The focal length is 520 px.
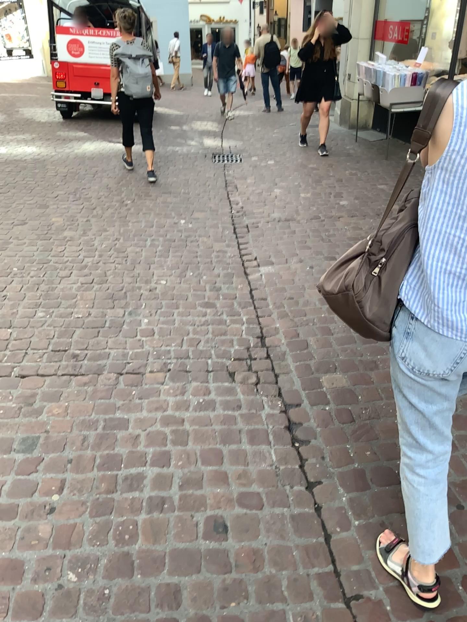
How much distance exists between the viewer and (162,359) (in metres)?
2.59

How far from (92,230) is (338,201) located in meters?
2.32

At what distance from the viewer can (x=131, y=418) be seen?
7.17 ft

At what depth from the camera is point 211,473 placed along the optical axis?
6.35 ft

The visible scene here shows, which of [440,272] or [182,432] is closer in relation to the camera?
[440,272]

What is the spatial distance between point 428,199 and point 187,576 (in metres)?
1.27

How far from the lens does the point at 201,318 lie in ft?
9.77

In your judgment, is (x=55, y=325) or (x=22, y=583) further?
(x=55, y=325)

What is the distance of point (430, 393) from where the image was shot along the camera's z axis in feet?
3.93

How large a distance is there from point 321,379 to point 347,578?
1014 millimetres

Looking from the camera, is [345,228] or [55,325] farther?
[345,228]

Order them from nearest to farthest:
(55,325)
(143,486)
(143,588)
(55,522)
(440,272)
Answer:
(440,272) → (143,588) → (55,522) → (143,486) → (55,325)

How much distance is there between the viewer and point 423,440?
1.30 m

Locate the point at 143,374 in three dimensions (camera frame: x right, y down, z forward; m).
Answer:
(-0.42, 0.33, 2.47)

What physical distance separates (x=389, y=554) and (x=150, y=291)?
217 cm

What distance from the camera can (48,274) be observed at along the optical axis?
3.40m

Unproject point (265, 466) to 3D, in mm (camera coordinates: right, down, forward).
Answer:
(125, 624, 1989)

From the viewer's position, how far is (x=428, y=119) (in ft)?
3.26

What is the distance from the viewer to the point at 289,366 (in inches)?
101

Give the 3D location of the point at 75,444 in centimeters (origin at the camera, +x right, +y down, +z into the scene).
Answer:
(-62, 55, 203)

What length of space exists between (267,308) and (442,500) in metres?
1.83

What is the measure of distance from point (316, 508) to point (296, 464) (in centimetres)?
22

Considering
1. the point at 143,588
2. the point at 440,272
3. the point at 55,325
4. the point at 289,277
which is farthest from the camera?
the point at 289,277
